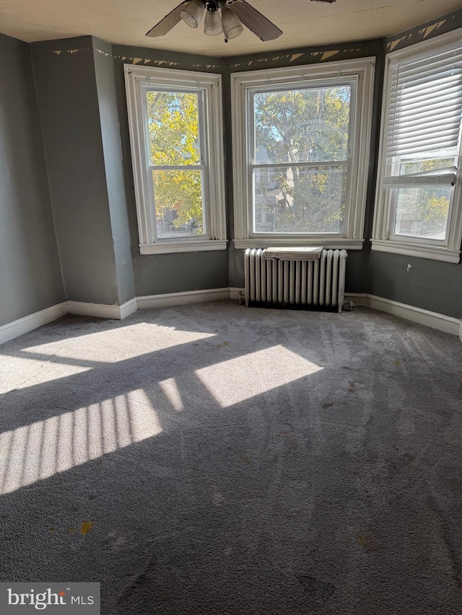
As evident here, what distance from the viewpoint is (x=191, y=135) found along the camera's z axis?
4207 millimetres

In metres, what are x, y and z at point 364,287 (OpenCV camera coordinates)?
(1.50, -0.23, 4.36)

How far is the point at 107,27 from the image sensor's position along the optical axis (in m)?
3.30

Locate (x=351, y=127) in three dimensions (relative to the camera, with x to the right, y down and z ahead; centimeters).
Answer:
(123, -183, 398)

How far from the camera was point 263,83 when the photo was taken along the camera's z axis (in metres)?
4.05

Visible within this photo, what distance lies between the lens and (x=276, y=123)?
13.7 ft

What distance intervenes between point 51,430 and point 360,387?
196cm

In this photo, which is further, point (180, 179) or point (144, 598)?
point (180, 179)

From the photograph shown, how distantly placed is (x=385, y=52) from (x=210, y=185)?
2.10 meters

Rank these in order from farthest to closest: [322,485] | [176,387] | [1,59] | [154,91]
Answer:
[154,91] > [1,59] > [176,387] > [322,485]

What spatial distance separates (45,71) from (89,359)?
2.73 meters

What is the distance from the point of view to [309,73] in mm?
3898

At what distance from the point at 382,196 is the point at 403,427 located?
2.58 m

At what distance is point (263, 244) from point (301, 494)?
3.15 metres

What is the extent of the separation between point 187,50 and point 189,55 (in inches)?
4.1

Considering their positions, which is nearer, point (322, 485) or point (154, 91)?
point (322, 485)

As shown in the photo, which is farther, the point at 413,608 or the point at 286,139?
the point at 286,139

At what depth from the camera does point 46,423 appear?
7.64ft

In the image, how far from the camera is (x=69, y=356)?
3273mm

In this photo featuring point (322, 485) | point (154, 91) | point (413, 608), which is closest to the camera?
point (413, 608)

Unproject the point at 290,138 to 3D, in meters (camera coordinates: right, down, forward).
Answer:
(0.63, -1.80, 4.15)

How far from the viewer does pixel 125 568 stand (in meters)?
1.43

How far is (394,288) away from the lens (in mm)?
4043
